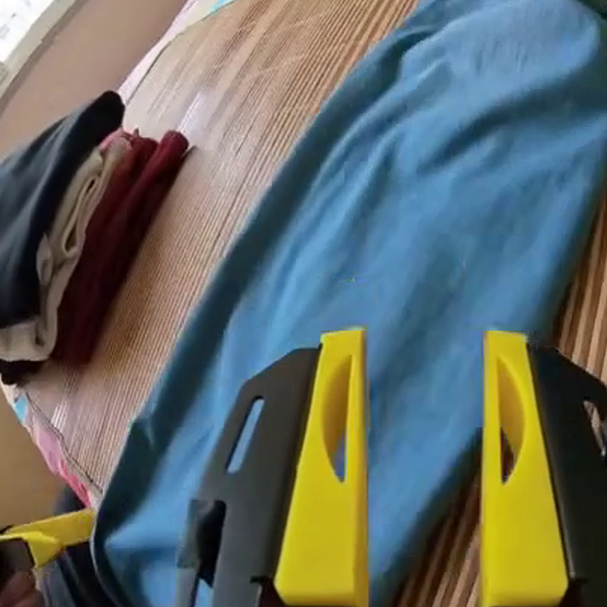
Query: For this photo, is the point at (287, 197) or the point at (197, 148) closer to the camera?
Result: The point at (287, 197)
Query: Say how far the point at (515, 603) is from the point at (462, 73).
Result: 28.8cm
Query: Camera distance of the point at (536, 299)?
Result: 16.7cm
